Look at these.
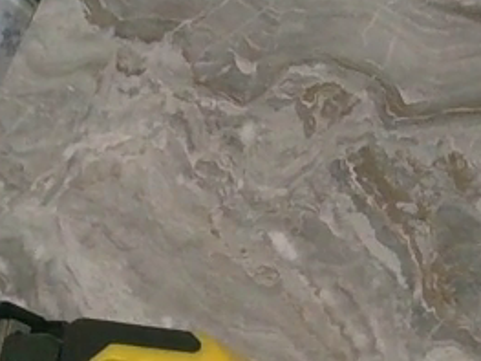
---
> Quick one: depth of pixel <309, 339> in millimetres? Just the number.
510
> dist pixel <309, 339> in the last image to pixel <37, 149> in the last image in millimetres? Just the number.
382
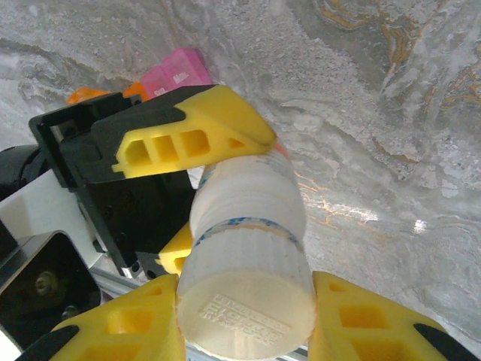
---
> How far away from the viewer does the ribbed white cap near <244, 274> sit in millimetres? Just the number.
71
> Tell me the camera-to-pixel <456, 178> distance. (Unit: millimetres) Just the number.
227
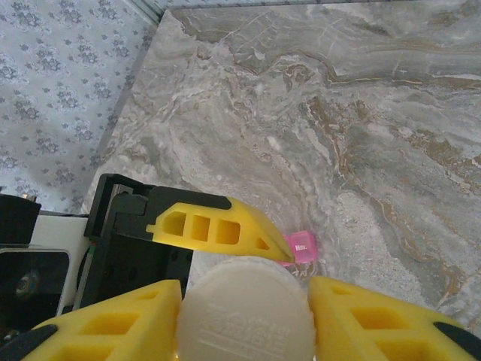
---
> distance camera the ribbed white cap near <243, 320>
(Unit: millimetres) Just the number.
83
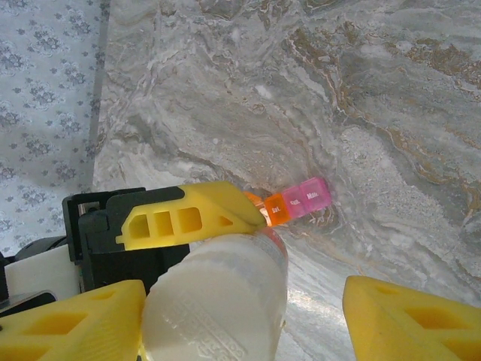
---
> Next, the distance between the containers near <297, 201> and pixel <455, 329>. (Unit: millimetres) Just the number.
331
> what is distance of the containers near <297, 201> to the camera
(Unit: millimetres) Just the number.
389
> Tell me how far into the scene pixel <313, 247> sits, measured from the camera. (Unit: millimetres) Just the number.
403
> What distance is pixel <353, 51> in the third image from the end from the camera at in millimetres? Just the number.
217
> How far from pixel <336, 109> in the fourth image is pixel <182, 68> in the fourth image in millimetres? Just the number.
298
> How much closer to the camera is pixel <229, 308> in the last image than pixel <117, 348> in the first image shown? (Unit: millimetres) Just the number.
114
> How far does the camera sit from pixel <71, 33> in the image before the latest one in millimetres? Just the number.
645
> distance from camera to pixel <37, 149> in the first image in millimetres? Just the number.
745
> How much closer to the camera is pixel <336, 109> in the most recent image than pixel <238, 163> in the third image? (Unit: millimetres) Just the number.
123
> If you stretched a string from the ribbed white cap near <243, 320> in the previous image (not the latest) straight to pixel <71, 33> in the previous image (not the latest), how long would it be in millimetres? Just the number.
769
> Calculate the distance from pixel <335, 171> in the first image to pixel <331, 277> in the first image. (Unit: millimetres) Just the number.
84
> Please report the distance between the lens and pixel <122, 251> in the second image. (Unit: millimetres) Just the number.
148
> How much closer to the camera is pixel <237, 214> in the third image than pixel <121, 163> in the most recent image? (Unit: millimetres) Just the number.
509
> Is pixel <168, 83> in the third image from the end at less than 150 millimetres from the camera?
No.
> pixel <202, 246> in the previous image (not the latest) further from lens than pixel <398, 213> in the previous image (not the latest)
No.
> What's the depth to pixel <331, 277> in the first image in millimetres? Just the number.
521
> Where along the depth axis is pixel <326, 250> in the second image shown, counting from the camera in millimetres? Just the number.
300
